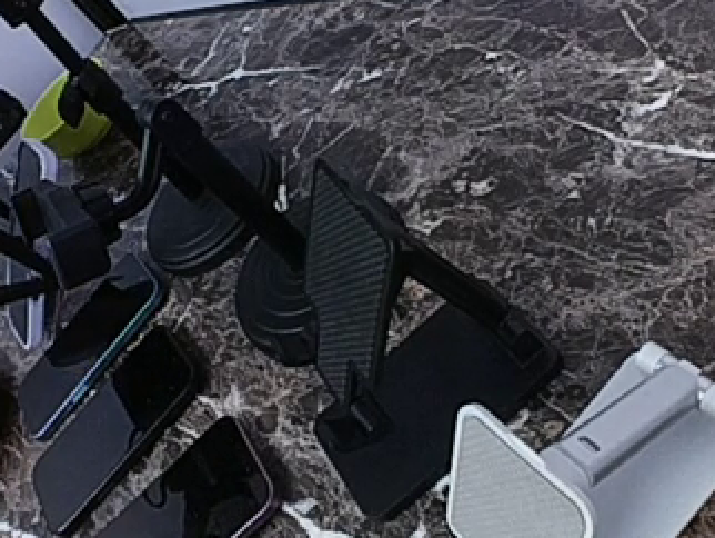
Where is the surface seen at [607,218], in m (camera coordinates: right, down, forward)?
(0.122, -0.024, 0.359)

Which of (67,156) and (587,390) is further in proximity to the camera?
(67,156)

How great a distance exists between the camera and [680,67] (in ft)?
1.252

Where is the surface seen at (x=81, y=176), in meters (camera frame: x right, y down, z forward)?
(-0.269, -0.086, 0.702)

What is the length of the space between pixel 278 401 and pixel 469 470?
172 millimetres

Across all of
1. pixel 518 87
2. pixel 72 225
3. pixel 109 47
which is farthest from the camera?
pixel 109 47

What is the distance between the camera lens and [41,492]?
46.4cm

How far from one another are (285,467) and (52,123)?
519 mm

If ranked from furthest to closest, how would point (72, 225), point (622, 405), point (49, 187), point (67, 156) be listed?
point (67, 156)
point (49, 187)
point (72, 225)
point (622, 405)

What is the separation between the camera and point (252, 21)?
68.5 centimetres

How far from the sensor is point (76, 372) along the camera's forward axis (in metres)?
0.510

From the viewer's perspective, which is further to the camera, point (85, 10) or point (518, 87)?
point (85, 10)

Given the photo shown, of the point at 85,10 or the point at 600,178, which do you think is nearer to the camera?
the point at 600,178

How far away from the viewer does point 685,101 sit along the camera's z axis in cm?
36.9

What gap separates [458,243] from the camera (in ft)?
1.319

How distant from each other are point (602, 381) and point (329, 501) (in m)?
0.141

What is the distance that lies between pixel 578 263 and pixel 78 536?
334mm

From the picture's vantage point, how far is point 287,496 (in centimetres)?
37.0

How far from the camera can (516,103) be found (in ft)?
1.431

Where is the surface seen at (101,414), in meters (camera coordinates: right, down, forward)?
(-0.167, 0.096, 0.473)

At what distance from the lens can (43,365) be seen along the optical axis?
54.0 cm

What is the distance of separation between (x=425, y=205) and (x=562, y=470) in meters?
0.232

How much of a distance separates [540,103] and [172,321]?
273 millimetres
